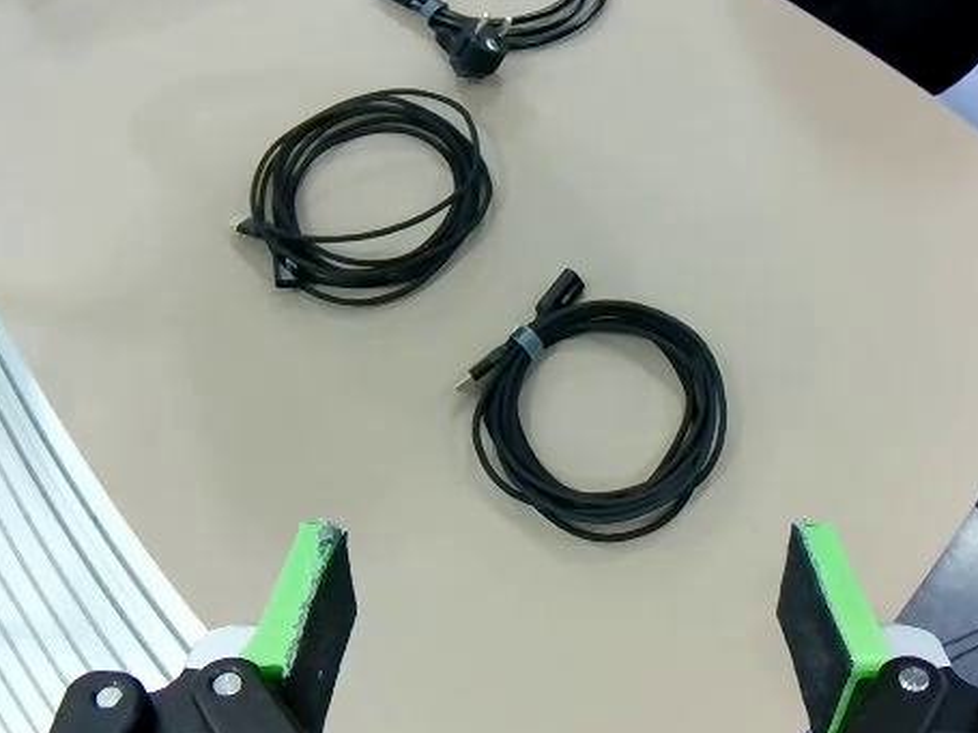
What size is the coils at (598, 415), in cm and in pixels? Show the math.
Actual size ~ 13.5 cm
Edge pixels: (518, 499), (687, 325)
Size in the image = sqrt((687 - 518)**2 + (499 - 325)**2) = 243 px
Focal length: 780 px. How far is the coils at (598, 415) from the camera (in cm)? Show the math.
Distance from the camera = focal length * actual size / size in the image = 780 * 13.5 / 243 = 43.3 cm
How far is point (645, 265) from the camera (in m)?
0.472
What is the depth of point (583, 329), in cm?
44.9
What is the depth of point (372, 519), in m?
0.426
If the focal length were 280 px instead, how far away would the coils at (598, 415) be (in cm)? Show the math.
Distance from the camera = focal length * actual size / size in the image = 280 * 13.5 / 243 = 15.6 cm
